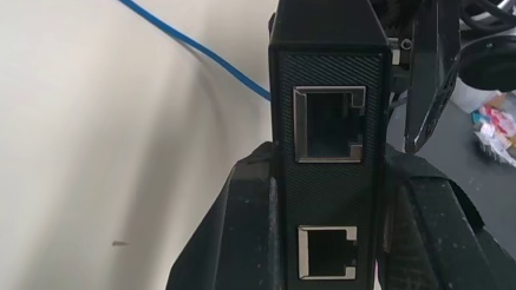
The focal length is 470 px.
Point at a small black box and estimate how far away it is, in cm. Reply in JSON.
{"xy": [330, 54], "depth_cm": 7.9}
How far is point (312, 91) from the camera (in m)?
0.082
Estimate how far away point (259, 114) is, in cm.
33.7
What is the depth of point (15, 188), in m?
0.202
